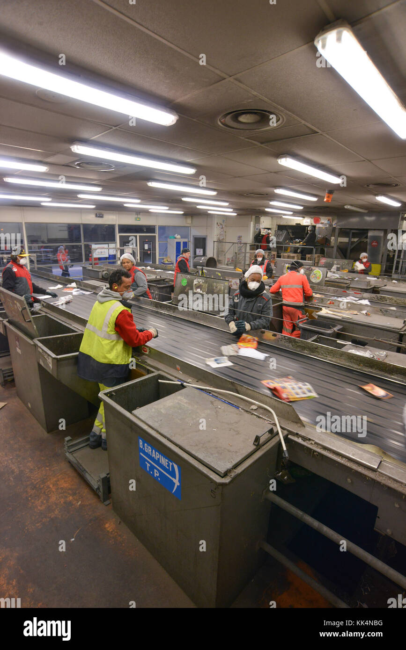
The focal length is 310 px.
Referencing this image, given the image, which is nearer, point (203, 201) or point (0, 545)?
point (0, 545)

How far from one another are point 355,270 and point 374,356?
24.7 feet

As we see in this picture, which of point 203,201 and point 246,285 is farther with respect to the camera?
point 203,201

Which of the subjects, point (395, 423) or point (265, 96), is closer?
point (395, 423)

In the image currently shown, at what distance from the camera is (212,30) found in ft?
5.59

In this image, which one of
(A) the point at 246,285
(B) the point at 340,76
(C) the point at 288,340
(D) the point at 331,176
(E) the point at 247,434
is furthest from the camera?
(D) the point at 331,176

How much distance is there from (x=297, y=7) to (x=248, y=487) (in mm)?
2410

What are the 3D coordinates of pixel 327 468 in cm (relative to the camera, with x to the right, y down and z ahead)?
(67, 77, 169)

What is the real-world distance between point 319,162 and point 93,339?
4078mm

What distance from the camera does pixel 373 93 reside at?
2193 mm

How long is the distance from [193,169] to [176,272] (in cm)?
202

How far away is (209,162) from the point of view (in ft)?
16.1

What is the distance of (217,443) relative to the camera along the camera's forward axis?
171 centimetres

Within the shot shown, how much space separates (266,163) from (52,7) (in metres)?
3.76

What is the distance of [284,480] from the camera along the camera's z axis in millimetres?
1828

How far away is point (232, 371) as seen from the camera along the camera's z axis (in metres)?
2.66

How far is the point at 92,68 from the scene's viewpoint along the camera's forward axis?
216 centimetres

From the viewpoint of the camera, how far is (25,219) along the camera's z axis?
10.8m

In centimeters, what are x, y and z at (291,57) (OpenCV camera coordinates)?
(56, -168, 196)

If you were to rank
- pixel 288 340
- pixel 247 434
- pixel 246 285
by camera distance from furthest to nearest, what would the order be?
pixel 246 285
pixel 288 340
pixel 247 434

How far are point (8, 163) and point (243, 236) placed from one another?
485 inches

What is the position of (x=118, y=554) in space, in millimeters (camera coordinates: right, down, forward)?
(-621, 1683, 2295)

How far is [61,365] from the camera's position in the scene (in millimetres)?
2889
